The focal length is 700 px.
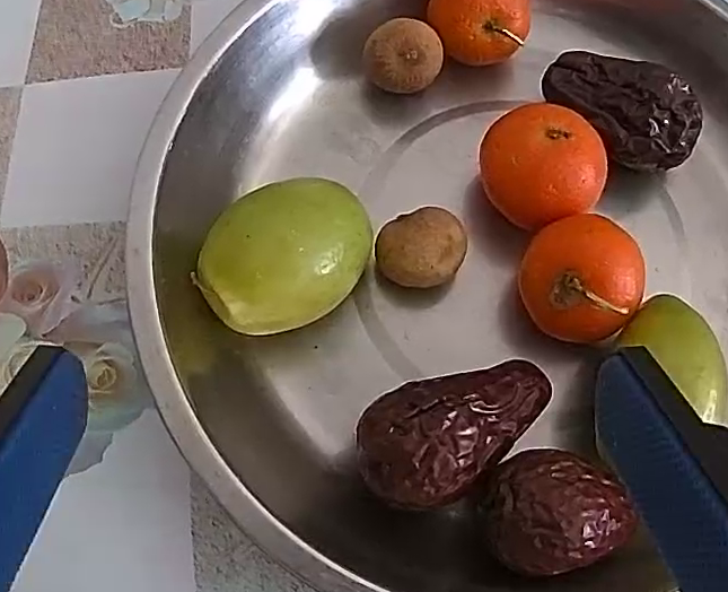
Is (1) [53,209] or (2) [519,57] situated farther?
(2) [519,57]

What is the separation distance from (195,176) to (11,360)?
0.082m

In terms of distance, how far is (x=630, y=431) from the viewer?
102mm

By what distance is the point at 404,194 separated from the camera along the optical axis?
0.219m

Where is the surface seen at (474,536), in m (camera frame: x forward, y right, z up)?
(0.178, 0.030, -0.065)

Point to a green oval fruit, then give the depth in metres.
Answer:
(284, 253), 0.177 metres

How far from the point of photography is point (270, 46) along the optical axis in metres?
0.211

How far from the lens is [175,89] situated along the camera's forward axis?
19.3cm

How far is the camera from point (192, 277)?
0.607 ft

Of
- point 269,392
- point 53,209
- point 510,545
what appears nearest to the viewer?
point 510,545

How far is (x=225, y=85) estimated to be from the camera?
0.662 feet

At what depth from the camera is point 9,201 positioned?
21.3 centimetres

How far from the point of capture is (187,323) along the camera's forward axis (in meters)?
0.179

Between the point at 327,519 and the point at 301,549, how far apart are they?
0.018 meters

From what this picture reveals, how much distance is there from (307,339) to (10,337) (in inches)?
3.68

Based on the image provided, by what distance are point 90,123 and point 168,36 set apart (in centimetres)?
4.6

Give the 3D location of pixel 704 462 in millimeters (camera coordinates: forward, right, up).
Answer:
(83, 45, -24)

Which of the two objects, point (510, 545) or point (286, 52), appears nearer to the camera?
point (510, 545)
